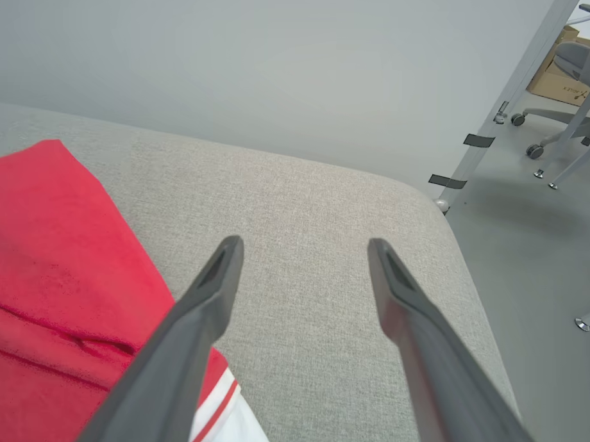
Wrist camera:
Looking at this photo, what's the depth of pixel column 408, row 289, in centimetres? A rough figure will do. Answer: Close to 8 centimetres.
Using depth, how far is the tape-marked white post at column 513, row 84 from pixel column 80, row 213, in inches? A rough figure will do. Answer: Straight line: 23 inches.
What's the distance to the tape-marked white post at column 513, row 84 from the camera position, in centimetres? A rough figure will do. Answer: The camera is 47 centimetres from the tape-marked white post at column 513, row 84.
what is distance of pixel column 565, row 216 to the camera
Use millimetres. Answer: 1185 millimetres or so.
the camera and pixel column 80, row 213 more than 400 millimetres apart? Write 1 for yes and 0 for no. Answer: 0
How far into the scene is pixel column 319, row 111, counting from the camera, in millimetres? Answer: About 565 millimetres from the camera.
